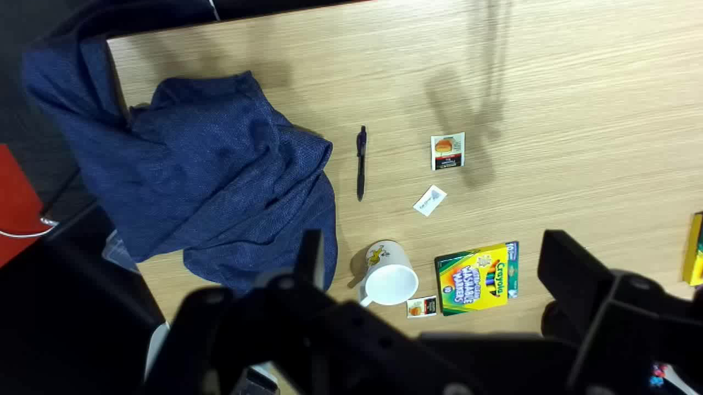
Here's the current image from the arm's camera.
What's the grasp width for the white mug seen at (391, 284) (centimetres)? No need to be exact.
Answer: roughly 9 cm
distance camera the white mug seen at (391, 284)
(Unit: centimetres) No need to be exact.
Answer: roughly 74 cm
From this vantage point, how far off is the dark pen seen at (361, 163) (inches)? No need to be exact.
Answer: roughly 27 in
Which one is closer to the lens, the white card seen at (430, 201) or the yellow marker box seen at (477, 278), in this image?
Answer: the white card
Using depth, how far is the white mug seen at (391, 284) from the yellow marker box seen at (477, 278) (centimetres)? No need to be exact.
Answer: roughly 23 cm
